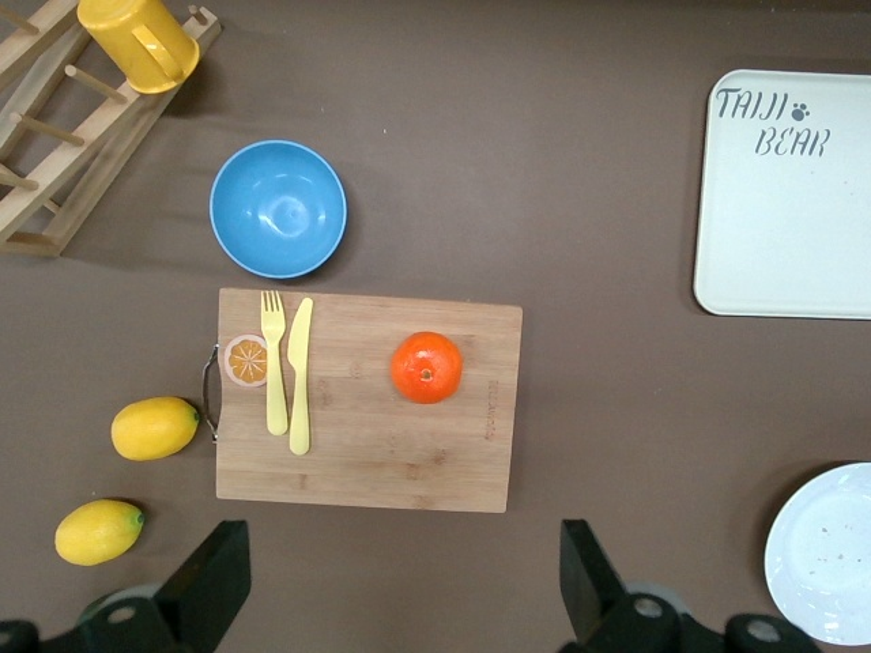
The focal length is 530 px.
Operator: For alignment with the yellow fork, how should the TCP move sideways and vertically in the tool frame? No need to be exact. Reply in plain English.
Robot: You'd go 17 cm left and 3 cm up.
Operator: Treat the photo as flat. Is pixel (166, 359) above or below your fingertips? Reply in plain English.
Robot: In the photo, pixel (166, 359) is above the fingertips.
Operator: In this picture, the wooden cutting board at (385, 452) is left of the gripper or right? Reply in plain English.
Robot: Going by the photo, left.
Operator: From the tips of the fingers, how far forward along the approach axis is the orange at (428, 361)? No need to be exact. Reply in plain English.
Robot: The orange at (428, 361): 36 cm.
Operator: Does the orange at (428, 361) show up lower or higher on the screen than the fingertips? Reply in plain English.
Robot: In the image, the orange at (428, 361) appears higher than the fingertips.
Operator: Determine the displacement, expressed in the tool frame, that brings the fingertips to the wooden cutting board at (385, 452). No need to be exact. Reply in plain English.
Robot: Shift 5 cm left, 11 cm down and 42 cm forward.
